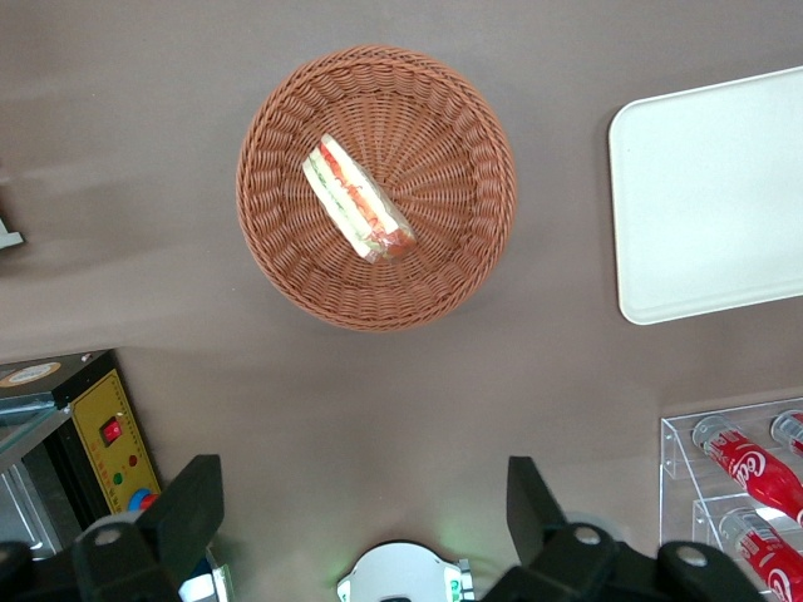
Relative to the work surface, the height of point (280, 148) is 2.0 centimetres.
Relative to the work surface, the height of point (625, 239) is 0.0 centimetres.
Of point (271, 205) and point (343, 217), point (343, 217) is higher.
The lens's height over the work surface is 57.6 centimetres.
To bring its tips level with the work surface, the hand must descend 43.7 centimetres.
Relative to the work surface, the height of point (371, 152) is 1.6 centimetres.
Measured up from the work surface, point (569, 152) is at 0.0 centimetres.
